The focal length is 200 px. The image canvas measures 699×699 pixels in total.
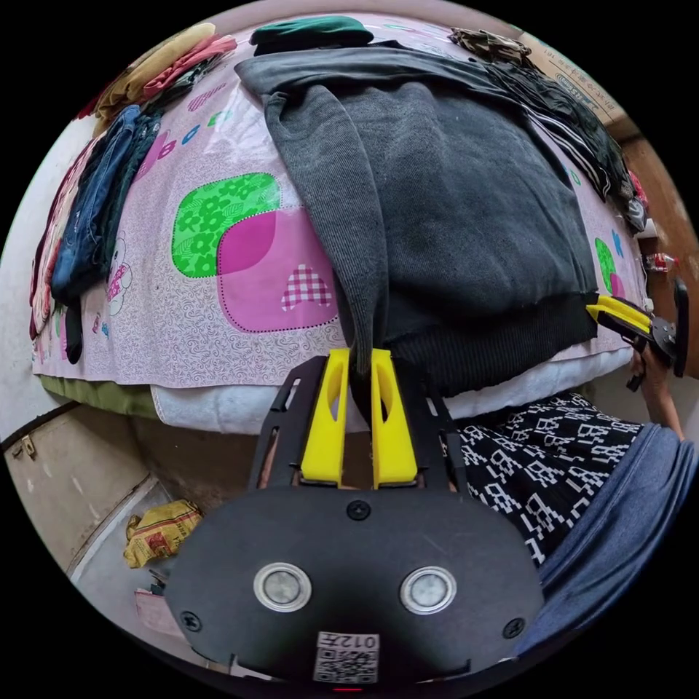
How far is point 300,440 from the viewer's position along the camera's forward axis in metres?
0.07

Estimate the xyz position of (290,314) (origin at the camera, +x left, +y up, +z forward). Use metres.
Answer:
(0.047, 0.031, 0.148)

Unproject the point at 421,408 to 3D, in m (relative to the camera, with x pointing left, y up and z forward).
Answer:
(-0.031, -0.023, 0.086)

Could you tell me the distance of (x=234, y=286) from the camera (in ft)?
0.47

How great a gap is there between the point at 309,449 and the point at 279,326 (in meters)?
0.10

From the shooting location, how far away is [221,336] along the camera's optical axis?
14.8 cm

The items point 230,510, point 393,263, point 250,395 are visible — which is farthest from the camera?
point 250,395

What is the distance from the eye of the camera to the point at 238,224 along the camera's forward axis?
140 millimetres

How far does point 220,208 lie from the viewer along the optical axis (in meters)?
0.14

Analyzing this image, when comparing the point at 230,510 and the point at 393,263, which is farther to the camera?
the point at 393,263

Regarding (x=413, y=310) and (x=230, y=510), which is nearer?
(x=230, y=510)

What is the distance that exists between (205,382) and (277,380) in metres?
0.07

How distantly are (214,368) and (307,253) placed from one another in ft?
0.40

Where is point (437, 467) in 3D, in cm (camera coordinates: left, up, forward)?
(-3.0, -4.0, 6.2)

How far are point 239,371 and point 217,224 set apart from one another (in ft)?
0.44

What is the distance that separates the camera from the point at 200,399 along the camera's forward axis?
0.16m

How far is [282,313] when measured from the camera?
0.486ft

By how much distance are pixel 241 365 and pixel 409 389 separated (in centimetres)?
13.1

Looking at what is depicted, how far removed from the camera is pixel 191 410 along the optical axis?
158 mm

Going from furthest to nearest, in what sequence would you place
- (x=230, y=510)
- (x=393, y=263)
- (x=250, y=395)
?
(x=250, y=395) > (x=393, y=263) > (x=230, y=510)

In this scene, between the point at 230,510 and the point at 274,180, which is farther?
the point at 274,180

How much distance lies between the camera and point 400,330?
5.49 inches
